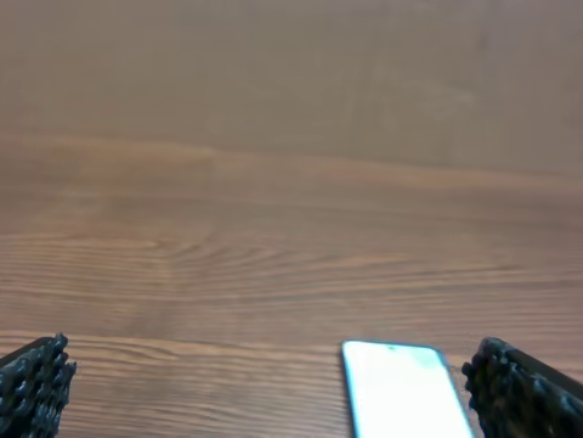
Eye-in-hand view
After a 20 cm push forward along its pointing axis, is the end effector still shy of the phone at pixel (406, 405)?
No
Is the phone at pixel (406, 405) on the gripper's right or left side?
Right
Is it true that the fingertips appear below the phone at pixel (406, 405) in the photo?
No
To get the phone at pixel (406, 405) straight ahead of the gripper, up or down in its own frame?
Down
